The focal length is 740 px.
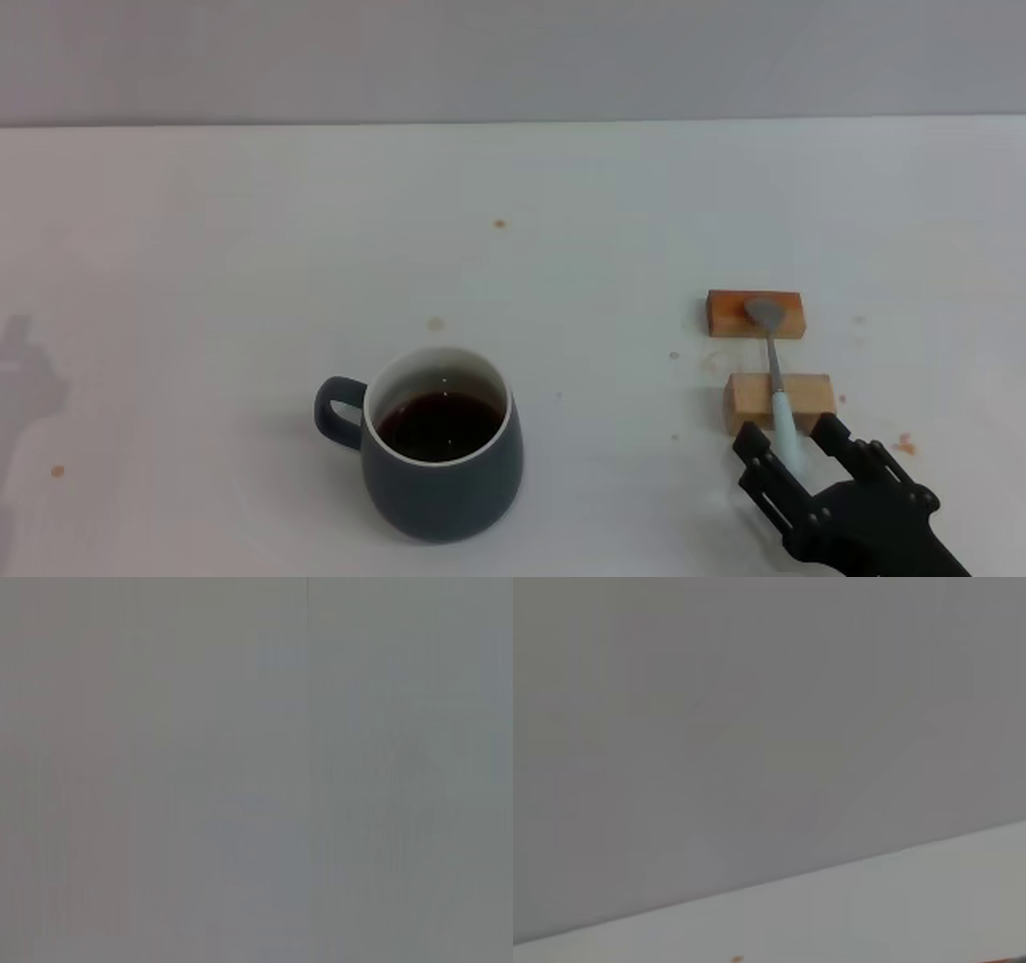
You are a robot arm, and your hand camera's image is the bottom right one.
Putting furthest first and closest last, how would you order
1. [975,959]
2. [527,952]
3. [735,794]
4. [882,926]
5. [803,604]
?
[527,952] > [735,794] > [803,604] > [882,926] > [975,959]

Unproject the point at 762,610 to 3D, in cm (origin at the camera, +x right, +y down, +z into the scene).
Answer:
(-0.5, -10.4, 48.4)

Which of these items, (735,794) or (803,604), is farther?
(735,794)

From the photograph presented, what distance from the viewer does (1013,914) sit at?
1.252ft

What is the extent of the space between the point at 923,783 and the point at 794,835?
0.10m

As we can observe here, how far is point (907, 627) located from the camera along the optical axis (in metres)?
0.47

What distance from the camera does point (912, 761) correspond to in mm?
495

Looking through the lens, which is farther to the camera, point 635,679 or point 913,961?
point 635,679

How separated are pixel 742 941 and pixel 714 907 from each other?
8.0cm

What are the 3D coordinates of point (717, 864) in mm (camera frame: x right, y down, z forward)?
(-39, 71, 558)

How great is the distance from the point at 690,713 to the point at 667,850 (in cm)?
11.2

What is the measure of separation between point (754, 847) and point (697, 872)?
0.169 ft

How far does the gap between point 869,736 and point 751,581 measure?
12.7 centimetres

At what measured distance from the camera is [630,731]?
1.765ft

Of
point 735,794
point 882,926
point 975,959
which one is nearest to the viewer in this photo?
point 975,959

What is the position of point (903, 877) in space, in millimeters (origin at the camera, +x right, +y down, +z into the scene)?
(85, 68, 475)

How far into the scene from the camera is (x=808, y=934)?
17.49 inches

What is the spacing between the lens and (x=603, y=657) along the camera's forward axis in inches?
20.55

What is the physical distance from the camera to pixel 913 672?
0.47 metres

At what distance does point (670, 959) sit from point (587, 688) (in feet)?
0.65

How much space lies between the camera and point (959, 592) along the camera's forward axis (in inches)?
17.84

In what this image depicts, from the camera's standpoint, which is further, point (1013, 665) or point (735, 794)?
point (735, 794)

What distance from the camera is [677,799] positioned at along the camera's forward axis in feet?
1.80
